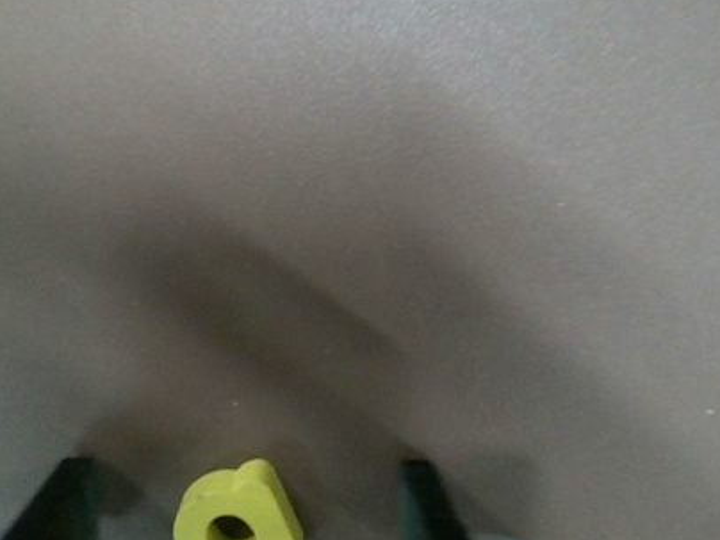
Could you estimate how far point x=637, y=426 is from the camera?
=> Estimated at 6.0 inches.
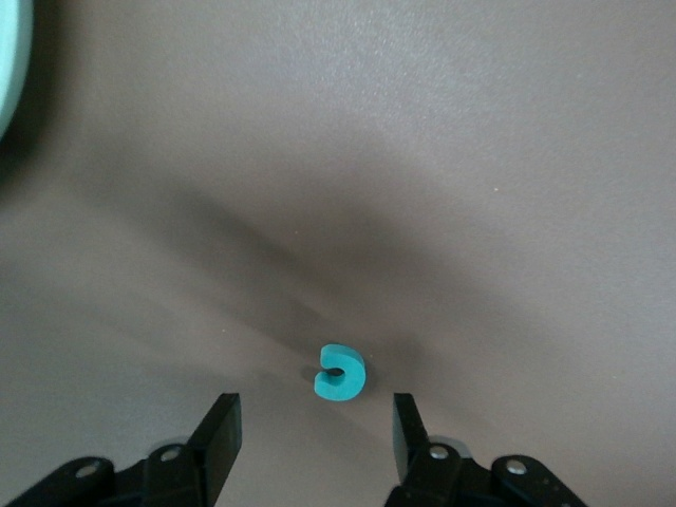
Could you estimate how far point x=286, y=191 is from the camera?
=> Estimated at 6.4 inches.
